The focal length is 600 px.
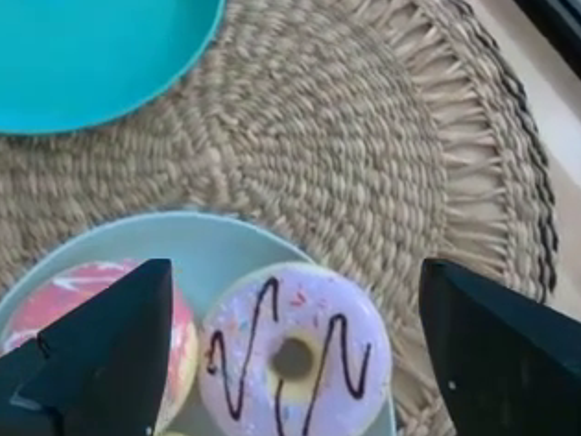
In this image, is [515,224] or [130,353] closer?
[130,353]

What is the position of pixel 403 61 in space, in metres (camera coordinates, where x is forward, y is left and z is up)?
(0.361, -0.067, 0.094)

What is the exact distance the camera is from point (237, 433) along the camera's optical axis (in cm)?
24.6

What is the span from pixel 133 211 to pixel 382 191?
0.436ft

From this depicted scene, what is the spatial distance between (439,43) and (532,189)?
0.104m

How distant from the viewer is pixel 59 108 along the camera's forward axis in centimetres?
30.5

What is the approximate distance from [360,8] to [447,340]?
0.305 meters

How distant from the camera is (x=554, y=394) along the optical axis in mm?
75

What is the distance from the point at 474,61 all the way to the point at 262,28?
0.131 metres

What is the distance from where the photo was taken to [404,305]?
31.1cm

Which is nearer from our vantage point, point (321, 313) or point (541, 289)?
point (321, 313)

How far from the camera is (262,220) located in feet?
1.020

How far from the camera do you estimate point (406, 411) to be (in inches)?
11.55

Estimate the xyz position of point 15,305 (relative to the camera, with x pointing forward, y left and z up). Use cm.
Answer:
(25.3, 11.9, -3.8)

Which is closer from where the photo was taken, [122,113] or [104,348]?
[104,348]

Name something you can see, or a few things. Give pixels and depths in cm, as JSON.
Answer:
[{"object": "light-blue plate", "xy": [100, 242], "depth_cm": 27.1}]

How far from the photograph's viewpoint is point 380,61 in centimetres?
35.9

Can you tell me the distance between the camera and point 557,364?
73mm
